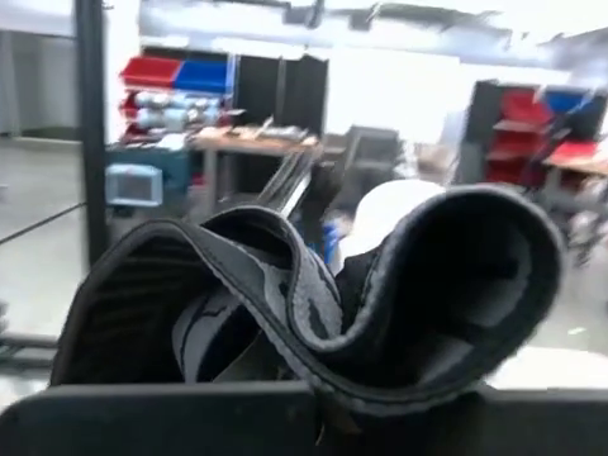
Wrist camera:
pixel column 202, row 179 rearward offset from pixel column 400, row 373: 2.58 metres
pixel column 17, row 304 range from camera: 2.20 metres
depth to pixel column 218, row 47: 4.82 metres
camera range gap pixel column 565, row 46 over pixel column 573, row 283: 0.98 metres
